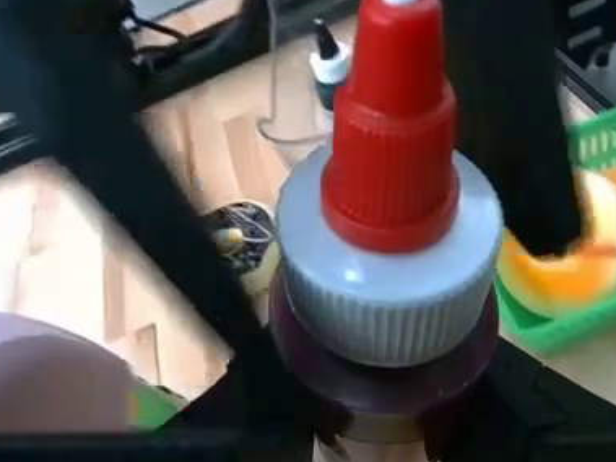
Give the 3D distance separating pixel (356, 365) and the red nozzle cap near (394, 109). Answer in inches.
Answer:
1.3 in
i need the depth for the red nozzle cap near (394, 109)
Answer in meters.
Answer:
0.046 m
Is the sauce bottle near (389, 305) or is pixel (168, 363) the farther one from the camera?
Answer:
Pixel (168, 363)
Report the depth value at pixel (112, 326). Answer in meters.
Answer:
0.407 m
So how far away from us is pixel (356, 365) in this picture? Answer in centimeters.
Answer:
6.4 cm
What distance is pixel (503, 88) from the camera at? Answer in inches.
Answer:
2.5 in
